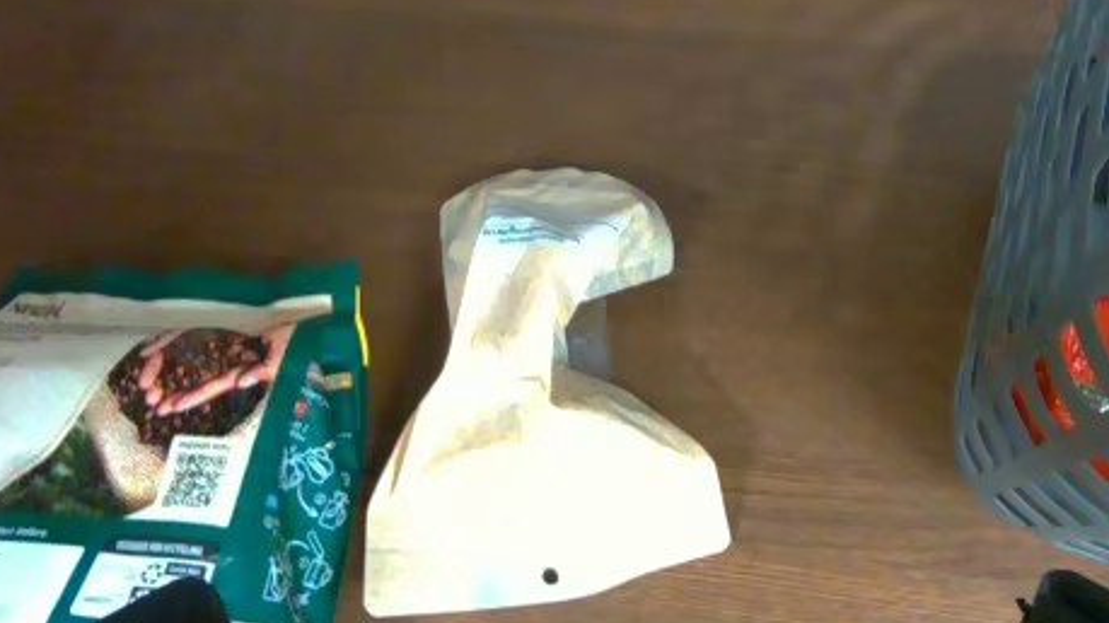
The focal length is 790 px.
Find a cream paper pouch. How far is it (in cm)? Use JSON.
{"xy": [544, 498], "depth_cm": 31.5}
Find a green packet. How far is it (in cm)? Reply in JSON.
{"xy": [122, 428], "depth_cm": 30.0}
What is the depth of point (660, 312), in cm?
37.9
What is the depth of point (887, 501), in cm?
34.3
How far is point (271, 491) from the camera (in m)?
0.298
